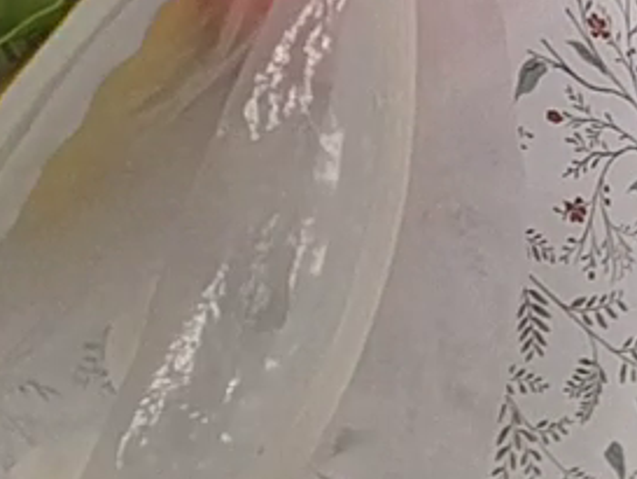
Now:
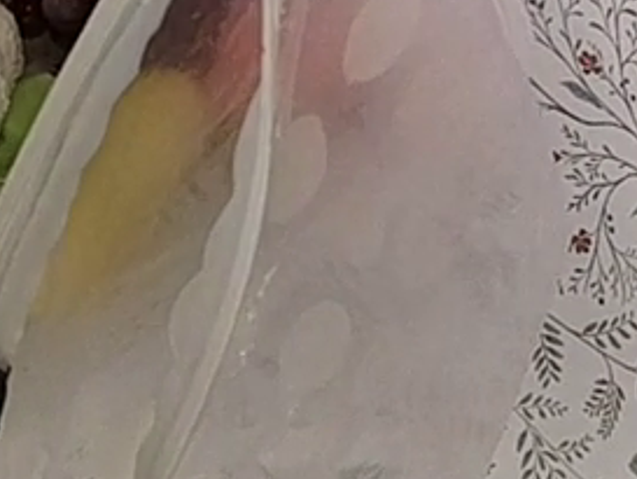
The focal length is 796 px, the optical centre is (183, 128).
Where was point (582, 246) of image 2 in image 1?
[576, 215]
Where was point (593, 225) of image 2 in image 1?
[590, 194]
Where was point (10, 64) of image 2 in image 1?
out of view
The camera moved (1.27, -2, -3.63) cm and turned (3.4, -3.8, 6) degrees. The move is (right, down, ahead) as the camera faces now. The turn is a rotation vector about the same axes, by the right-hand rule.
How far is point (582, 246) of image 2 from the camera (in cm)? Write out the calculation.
Match in image 1: (576, 215)
Lens distortion: too large to triangulate
Depth ≈ 37.5 cm
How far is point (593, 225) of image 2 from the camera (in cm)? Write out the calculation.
Match in image 1: (590, 194)
Lens distortion: too large to triangulate
Depth ≈ 38.0 cm
